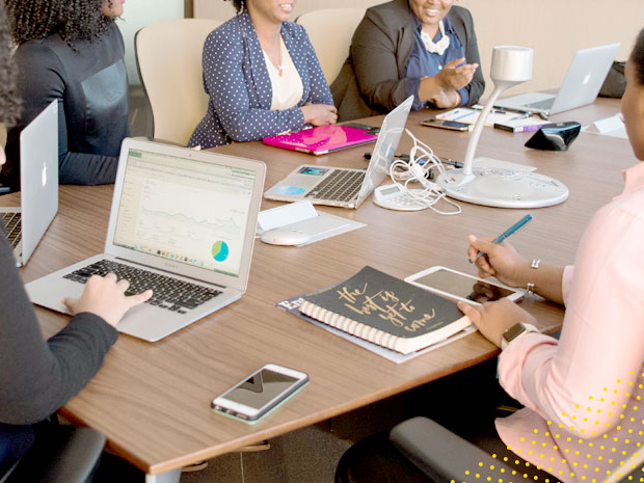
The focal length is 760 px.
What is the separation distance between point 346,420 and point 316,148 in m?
0.76

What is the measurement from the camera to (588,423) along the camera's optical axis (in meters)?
0.97

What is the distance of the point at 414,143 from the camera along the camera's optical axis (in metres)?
2.12

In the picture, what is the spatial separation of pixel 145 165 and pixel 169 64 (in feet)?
4.60

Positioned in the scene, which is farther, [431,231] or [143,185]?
[431,231]

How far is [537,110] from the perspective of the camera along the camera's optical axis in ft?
9.00

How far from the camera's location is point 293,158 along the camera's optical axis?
7.08 feet

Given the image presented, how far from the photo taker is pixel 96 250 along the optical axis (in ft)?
4.96

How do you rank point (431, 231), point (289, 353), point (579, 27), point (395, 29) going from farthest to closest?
1. point (579, 27)
2. point (395, 29)
3. point (431, 231)
4. point (289, 353)

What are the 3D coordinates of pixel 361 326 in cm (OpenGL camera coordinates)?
(6, -13, -118)

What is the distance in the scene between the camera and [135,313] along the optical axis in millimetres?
1241

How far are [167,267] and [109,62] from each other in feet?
3.64

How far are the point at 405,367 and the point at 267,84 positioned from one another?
5.33 feet

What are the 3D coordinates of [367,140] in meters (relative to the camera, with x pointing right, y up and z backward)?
(0.14, 0.31, -2.31)

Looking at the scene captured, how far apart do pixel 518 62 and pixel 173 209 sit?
0.93 metres

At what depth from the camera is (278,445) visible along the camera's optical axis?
208 centimetres

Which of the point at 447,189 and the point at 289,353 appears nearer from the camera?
the point at 289,353

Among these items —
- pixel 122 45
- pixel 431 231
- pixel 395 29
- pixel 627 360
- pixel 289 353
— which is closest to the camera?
pixel 627 360

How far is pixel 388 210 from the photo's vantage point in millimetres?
1767

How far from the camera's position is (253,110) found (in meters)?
2.37

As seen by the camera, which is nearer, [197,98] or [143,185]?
[143,185]

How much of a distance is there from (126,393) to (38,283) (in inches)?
15.9

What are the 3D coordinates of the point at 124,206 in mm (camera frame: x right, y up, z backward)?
(-361, 65, -1413)
